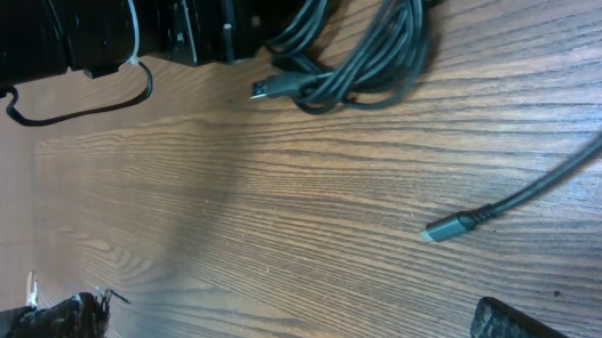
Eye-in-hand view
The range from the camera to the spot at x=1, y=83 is 17.2 cm.
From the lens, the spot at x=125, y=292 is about 48.6 cm away.
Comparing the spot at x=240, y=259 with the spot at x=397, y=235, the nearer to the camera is the spot at x=397, y=235.
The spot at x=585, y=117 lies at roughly 15.9 cm from the camera.
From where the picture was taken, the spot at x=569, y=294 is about 16.2 cm away.
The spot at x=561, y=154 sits 16.5 cm from the camera.
